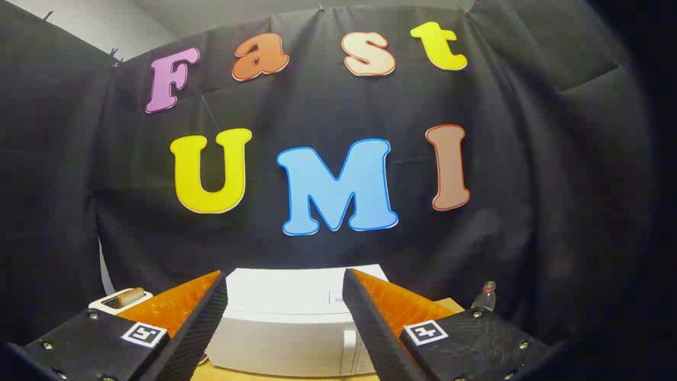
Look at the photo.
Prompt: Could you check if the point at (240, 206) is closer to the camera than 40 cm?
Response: nope

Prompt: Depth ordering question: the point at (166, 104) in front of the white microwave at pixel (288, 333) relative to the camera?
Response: nope

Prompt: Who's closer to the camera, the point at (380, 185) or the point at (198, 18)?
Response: the point at (380, 185)

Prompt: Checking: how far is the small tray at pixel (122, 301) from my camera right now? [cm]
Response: 41 cm

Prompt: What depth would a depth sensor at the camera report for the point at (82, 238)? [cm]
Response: 58 cm

